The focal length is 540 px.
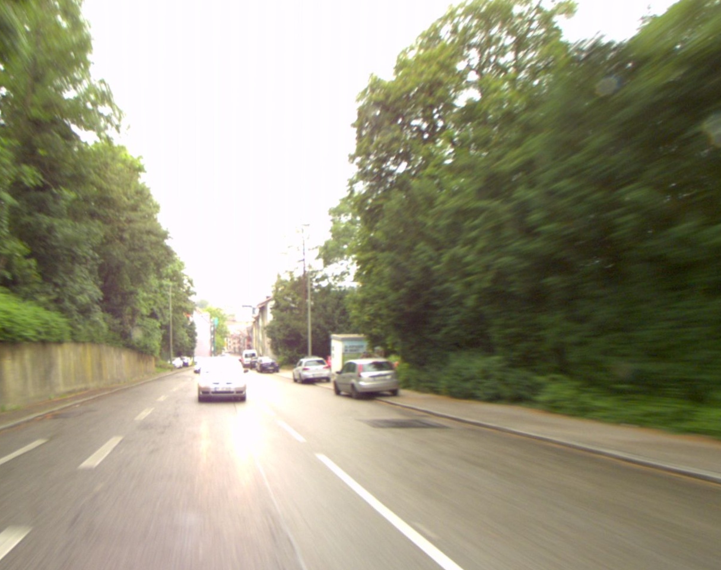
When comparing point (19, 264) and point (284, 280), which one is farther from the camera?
point (284, 280)

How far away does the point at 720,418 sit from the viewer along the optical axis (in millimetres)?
10378

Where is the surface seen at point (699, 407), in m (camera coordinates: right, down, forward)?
(5.61, 2.25, 11.35)

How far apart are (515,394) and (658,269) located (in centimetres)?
618

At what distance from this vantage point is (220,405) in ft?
54.5

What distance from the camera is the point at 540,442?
11.1 m

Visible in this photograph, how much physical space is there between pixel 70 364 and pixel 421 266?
1441 centimetres

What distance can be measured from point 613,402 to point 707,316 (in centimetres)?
304

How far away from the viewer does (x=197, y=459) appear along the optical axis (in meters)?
8.11

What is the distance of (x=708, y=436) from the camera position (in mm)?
10215

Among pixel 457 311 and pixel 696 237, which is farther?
pixel 457 311

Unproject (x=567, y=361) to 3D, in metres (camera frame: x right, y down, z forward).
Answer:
(4.50, 1.90, 14.43)

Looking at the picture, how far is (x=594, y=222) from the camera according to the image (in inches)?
449

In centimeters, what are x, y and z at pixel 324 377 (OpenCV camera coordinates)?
(-234, 542, 3202)

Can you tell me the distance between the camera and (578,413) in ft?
45.3

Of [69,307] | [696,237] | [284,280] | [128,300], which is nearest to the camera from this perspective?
[696,237]

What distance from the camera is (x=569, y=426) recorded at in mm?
12915

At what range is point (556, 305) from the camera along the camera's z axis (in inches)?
552

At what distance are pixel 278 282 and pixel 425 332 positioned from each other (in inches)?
1749

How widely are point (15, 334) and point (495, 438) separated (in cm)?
1307

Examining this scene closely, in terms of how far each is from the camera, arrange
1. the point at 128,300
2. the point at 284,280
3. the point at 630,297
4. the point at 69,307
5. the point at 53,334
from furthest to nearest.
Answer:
the point at 284,280 → the point at 128,300 → the point at 69,307 → the point at 53,334 → the point at 630,297

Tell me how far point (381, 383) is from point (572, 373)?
7.16 metres

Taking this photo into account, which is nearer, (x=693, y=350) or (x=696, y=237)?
(x=696, y=237)
